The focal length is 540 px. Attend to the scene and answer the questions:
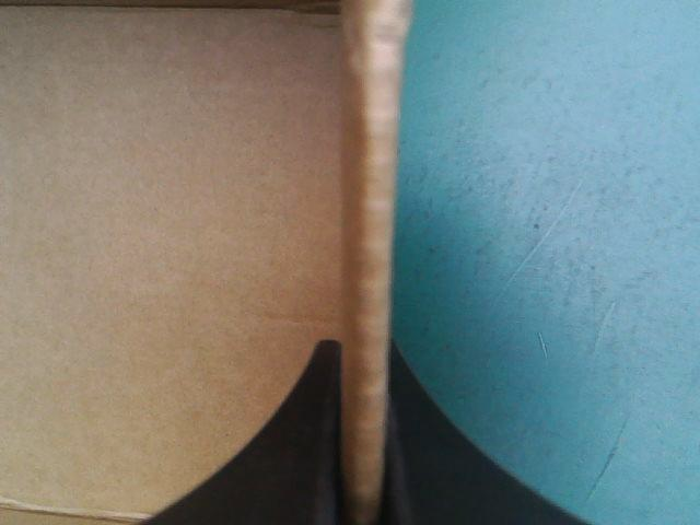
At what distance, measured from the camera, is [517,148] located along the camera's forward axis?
273mm

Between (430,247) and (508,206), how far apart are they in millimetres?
44

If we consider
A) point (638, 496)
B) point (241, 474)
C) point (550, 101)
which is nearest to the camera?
point (241, 474)

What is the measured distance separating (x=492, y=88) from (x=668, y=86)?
0.08m

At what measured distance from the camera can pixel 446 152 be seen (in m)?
0.28

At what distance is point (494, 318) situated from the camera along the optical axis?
26.6 centimetres

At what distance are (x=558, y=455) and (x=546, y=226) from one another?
4.17 inches

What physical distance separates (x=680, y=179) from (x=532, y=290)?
0.272ft

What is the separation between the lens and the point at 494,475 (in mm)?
71

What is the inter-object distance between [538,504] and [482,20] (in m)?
0.27

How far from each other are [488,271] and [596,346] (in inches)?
2.31

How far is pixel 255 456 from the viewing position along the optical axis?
75 mm

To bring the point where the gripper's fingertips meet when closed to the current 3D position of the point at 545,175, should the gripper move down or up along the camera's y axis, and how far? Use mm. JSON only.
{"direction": "up", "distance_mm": 63}

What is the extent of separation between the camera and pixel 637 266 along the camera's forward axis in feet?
0.82

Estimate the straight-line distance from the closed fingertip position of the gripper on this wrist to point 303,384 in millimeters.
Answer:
28

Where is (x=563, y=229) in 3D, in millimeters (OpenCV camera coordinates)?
(104, -4, 262)

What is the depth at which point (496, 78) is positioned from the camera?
0.922 feet

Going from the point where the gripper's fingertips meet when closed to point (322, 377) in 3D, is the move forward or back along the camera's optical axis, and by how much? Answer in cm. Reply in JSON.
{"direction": "back", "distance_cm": 2.4}

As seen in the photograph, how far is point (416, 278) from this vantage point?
280 mm

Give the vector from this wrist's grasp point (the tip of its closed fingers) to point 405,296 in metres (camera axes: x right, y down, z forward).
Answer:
(0.028, -0.001, 0.158)

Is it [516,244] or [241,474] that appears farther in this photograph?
[516,244]

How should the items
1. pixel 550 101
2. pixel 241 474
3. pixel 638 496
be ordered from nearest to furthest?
pixel 241 474 < pixel 638 496 < pixel 550 101

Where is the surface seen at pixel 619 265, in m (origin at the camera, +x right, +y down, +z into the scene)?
(0.126, 0.013, 0.253)

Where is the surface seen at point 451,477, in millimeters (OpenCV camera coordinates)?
(13, 31, 69)

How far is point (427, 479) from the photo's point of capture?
0.07 metres
